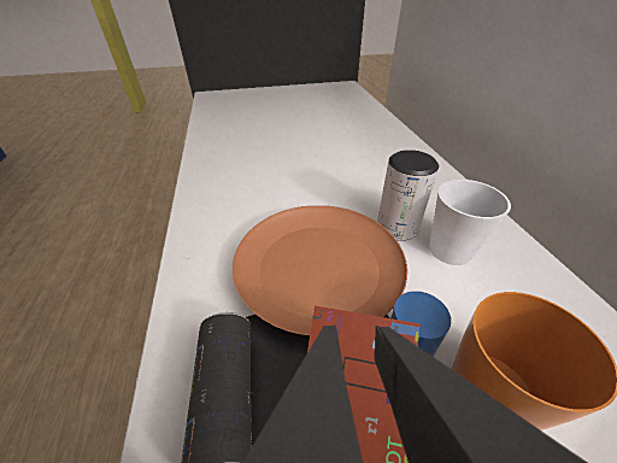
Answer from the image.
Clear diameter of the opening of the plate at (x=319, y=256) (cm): 22.9 cm
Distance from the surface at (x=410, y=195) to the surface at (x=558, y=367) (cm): 23.3 cm
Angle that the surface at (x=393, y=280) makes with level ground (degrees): 28 deg
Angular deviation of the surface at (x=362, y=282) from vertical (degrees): 90 deg
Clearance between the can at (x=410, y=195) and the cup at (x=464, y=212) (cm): 0.9 cm
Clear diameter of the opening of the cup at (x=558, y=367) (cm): 9.4 cm
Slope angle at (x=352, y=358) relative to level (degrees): 37 deg
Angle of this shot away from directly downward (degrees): 48 deg
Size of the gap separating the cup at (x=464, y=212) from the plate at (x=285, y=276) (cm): 5.0 cm
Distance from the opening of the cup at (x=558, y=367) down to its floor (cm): 9.5 cm
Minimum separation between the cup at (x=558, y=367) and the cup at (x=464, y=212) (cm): 10.8 cm
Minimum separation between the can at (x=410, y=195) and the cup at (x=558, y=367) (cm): 17.0 cm
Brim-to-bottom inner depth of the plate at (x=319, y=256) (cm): 1.9 cm
